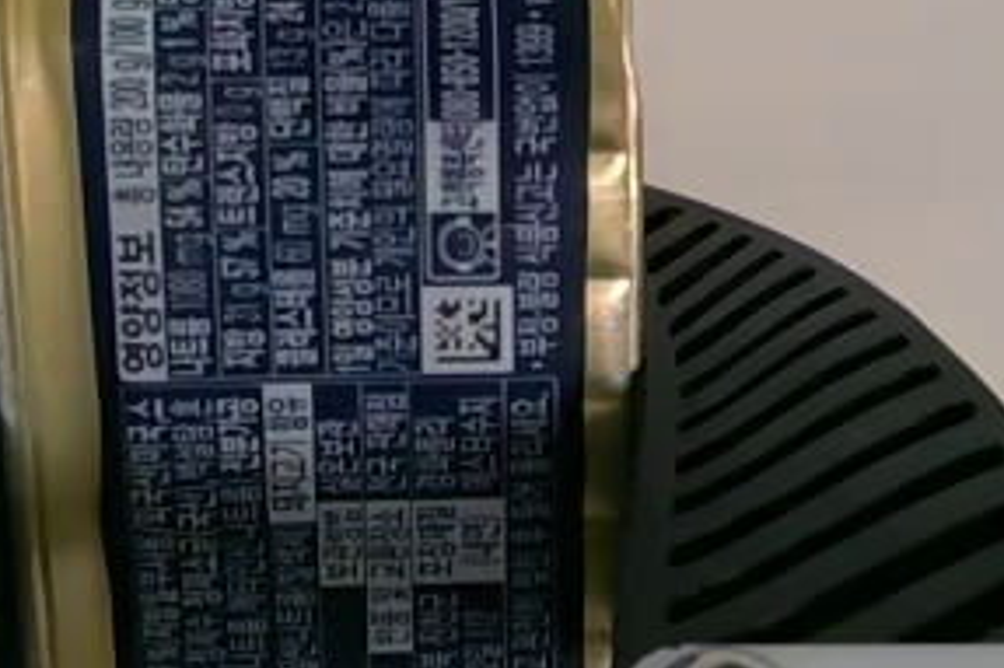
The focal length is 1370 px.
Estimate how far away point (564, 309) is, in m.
0.100
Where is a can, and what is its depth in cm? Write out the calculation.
Pixel: (344, 414)
Edge pixels: (1, 396), (635, 341)
Size in the image = √((635 - 1)² + (396 - 341)²) = 636 px
Real size ≈ 4.6 cm
Distance = focal length · real size / size in the image = 1370 · 4.6 / 636 = 9.9 cm
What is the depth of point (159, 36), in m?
0.096
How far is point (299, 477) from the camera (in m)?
0.100
